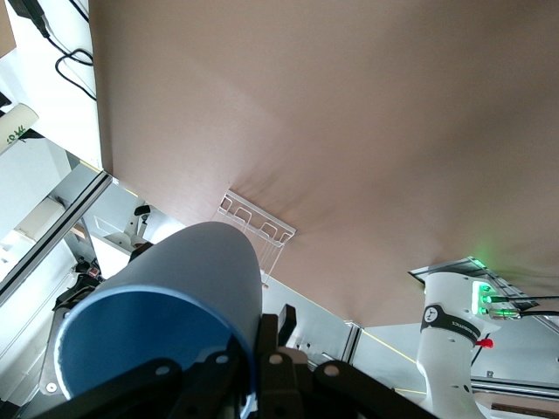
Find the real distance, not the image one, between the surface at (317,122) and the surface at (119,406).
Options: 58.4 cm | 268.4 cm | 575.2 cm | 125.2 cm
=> 58.4 cm
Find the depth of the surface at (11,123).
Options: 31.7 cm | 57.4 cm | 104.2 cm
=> 104.2 cm
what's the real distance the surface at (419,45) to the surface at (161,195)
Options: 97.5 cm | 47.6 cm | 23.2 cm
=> 97.5 cm
